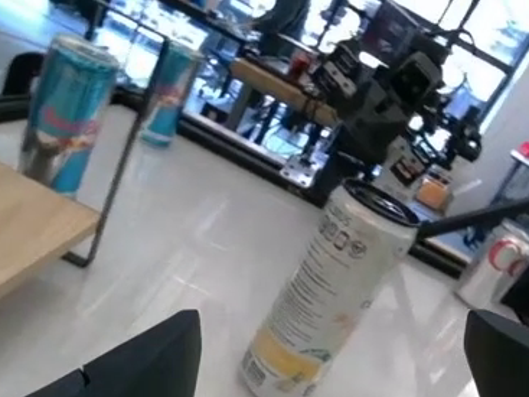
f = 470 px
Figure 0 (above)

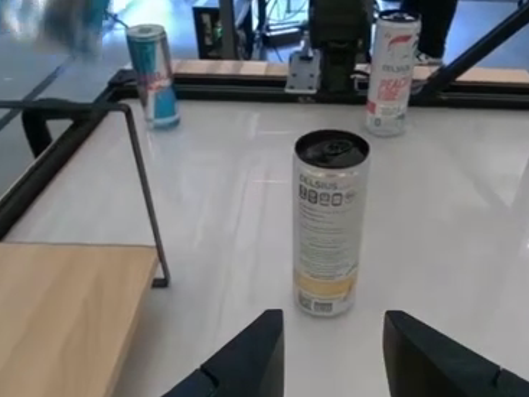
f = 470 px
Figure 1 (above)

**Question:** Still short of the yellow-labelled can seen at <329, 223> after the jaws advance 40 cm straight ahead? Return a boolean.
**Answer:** False

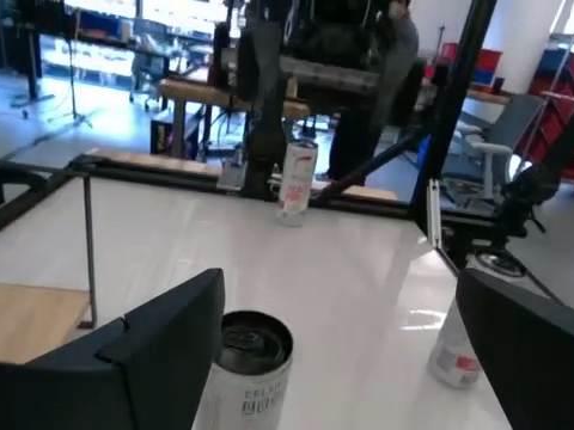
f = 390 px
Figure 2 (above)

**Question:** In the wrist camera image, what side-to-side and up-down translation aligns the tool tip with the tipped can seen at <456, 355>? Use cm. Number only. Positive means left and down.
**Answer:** -16.0, 24.1

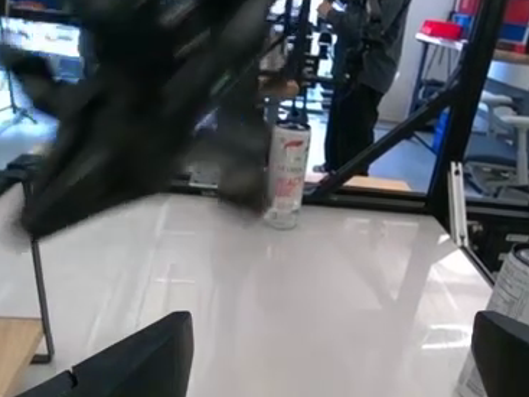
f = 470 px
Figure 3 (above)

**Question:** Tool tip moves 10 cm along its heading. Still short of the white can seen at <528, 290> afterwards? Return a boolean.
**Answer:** True

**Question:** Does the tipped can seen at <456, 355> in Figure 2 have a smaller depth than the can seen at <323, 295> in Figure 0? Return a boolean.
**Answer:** False

